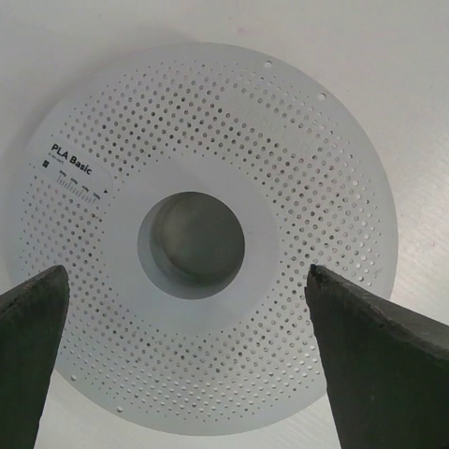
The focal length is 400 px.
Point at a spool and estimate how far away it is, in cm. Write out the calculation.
Position in the image: (201, 181)
Edges: (119, 61), (291, 414)
Size in pixels = √((291 − 119)² + (414 − 61)²) = 393 px
True size ≈ 19.6 cm
Distance = focal length × true size ÷ size in pixels = 400 × 19.6 ÷ 393 = 19.9 cm
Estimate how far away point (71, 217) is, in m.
0.208
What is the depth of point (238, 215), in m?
0.198
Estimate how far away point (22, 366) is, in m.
0.108
